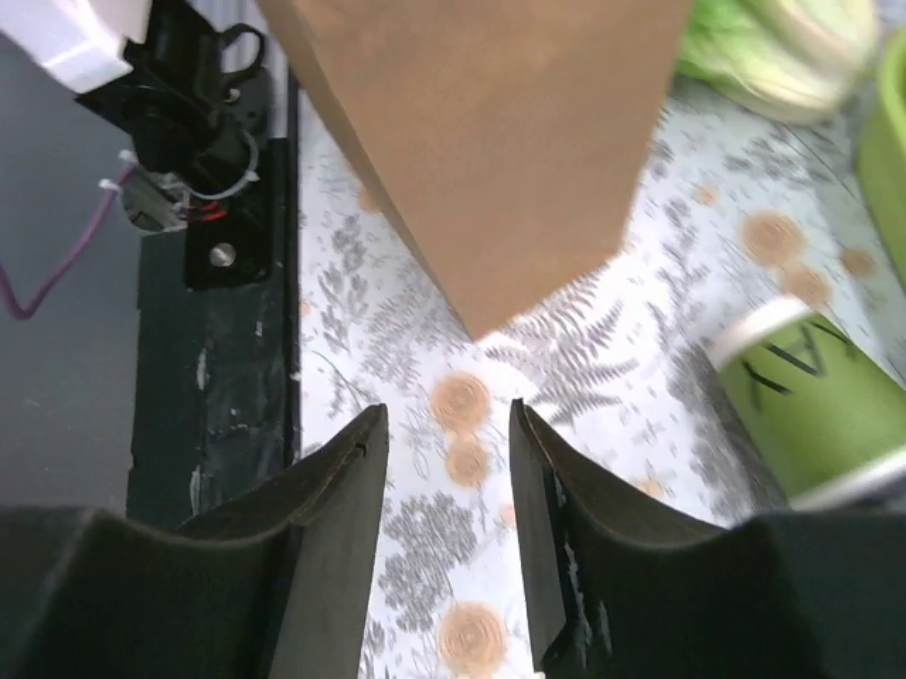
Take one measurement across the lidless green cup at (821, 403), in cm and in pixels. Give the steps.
Real size ≈ 10.6 cm
Opposite edges: (763, 305), (875, 494)
Size in the image = √((875 - 763)² + (494 - 305)²) = 220 px
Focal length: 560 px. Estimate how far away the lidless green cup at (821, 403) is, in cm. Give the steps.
Distance = focal length × real size / size in the image = 560 × 10.6 / 220 = 27.0 cm
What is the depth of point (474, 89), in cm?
16.4
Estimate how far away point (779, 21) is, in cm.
33.3
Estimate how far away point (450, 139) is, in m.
0.179
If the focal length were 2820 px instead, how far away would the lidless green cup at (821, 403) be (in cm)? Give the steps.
Distance = focal length × real size / size in the image = 2820 × 10.6 / 220 = 135.9 cm
